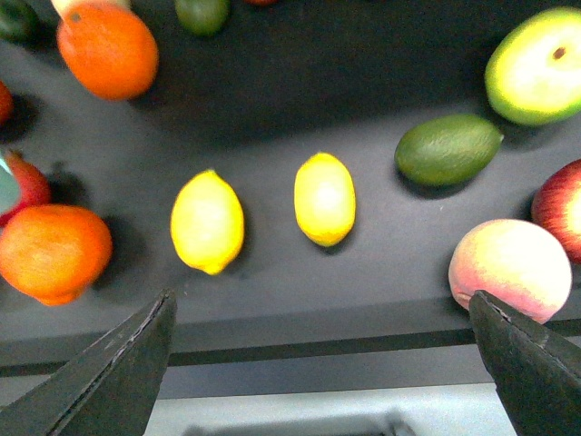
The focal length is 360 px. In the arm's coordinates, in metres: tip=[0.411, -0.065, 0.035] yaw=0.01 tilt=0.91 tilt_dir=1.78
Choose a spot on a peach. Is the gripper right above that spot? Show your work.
Peach: pixel (513, 267)
Spot straight below the gripper: (361, 340)
Error right in the picture: about 0.092 m
Error up in the picture: about 0.036 m
Picture right, in the arm's axes = (cos(yaw), sin(yaw)) = (cos(0.01), sin(0.01)) = (1.000, 0.010)
Picture up, in the arm's axes = (-sin(yaw), cos(yaw)) = (-0.010, 1.000)
Move = error right * picture right + error up * picture up = 0.092 * (1.000, 0.010) + 0.036 * (-0.010, 1.000) = (0.092, 0.037) m
Goal = tip + move = (0.411, -0.065) + (0.092, 0.037) = (0.503, -0.028) m
Distance to move = sqrt(0.092^2 + 0.037^2) = 0.099 m
Lined up (within 0.02 m)? 0.099 >= 0.02, so no
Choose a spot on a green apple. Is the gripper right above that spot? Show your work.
Green apple: pixel (536, 68)
Spot straight below the gripper: (361, 340)
Error right in the picture: about 0.133 m
Error up in the picture: about 0.174 m
Picture right, in the arm's axes = (cos(yaw), sin(yaw)) = (cos(0.01), sin(0.01)) = (1.000, 0.010)
Picture up, in the arm's axes = (-sin(yaw), cos(yaw)) = (-0.010, 1.000)
Move = error right * picture right + error up * picture up = 0.133 * (1.000, 0.010) + 0.174 * (-0.010, 1.000) = (0.131, 0.175) m
Goal = tip + move = (0.411, -0.065) + (0.131, 0.175) = (0.542, 0.110) m
Distance to move = sqrt(0.131^2 + 0.175^2) = 0.219 m
Lined up (within 0.02 m)? 0.219 >= 0.02, so no
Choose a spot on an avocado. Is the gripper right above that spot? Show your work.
Avocado: pixel (447, 148)
Spot straight below the gripper: (361, 340)
Error right in the picture: about 0.071 m
Error up in the picture: about 0.130 m
Picture right, in the arm's axes = (cos(yaw), sin(yaw)) = (cos(0.01), sin(0.01)) = (1.000, 0.010)
Picture up, in the arm's axes = (-sin(yaw), cos(yaw)) = (-0.010, 1.000)
Move = error right * picture right + error up * picture up = 0.071 * (1.000, 0.010) + 0.130 * (-0.010, 1.000) = (0.070, 0.131) m
Goal = tip + move = (0.411, -0.065) + (0.070, 0.131) = (0.481, 0.066) m
Distance to move = sqrt(0.070^2 + 0.131^2) = 0.149 m
Lined up (within 0.02 m)? 0.149 >= 0.02, so no
